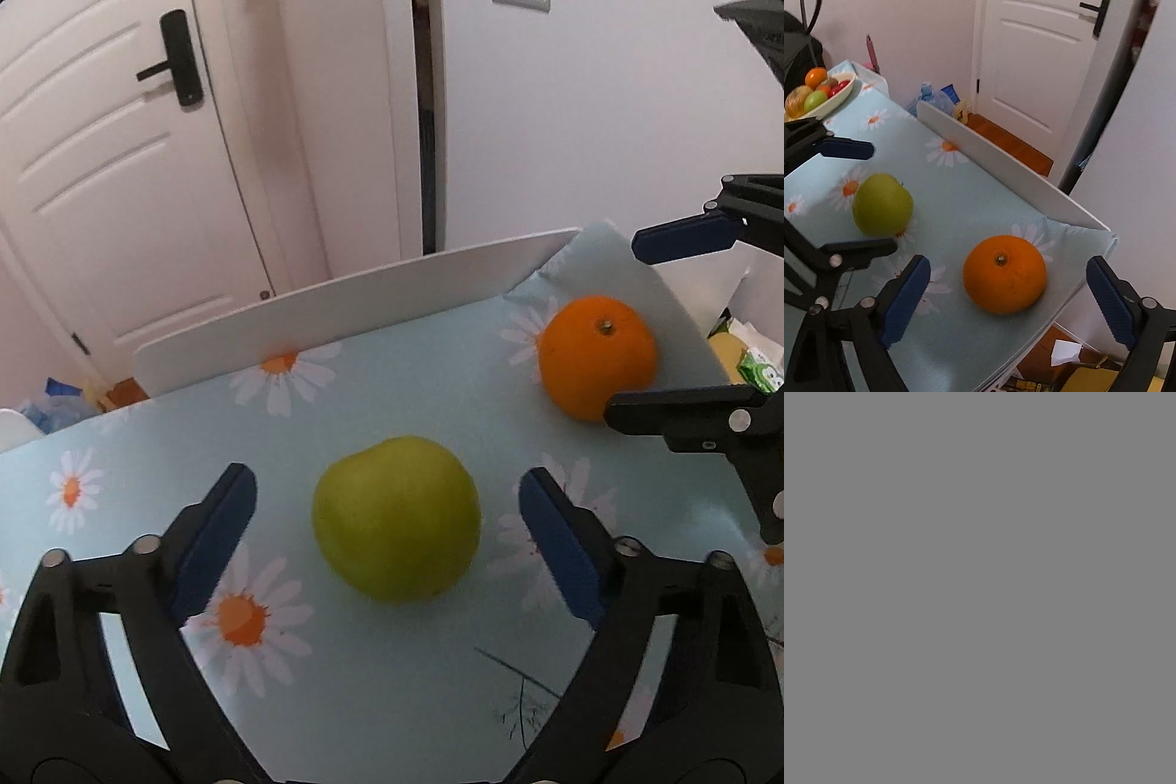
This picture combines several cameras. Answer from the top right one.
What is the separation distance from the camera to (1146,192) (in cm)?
16.6

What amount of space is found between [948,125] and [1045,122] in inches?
41.81

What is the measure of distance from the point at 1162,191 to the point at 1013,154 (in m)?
1.184

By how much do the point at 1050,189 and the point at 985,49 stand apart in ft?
4.233

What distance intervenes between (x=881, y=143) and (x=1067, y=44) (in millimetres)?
949

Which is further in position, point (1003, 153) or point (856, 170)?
point (856, 170)

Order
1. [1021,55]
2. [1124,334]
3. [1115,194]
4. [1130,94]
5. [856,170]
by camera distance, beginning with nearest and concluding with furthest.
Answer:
[1124,334], [1130,94], [1115,194], [856,170], [1021,55]

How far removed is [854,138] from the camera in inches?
10.31

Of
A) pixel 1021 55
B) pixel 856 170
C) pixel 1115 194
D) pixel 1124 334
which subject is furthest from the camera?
pixel 1021 55

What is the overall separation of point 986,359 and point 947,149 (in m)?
0.211

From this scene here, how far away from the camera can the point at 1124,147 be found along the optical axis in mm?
161

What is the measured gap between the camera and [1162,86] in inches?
3.95

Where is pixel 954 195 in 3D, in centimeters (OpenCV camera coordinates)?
(-2.5, -0.1, 20.5)

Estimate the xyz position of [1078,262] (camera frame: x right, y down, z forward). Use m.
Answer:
(0.063, 0.043, 0.121)

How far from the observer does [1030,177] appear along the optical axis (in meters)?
0.177

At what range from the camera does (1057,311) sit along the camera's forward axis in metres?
0.099

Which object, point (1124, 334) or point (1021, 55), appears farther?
point (1021, 55)

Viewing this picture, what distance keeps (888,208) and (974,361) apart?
13.0cm

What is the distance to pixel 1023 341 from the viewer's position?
9.6cm

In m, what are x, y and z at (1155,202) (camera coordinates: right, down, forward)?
(0.178, 0.006, 0.162)

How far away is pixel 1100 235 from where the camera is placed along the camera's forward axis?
126 millimetres

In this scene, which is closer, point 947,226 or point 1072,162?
point 947,226

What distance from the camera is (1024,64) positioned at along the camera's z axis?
97.7 centimetres
